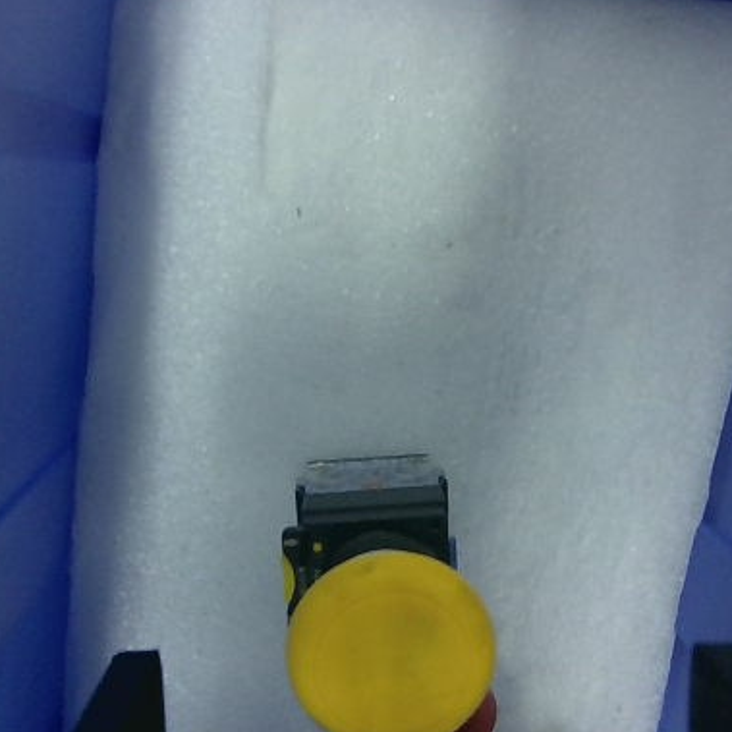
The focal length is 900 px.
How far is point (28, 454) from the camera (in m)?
0.198
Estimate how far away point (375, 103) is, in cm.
22.0
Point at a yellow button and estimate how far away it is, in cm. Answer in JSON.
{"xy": [391, 647], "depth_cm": 16.1}
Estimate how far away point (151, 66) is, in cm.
21.6
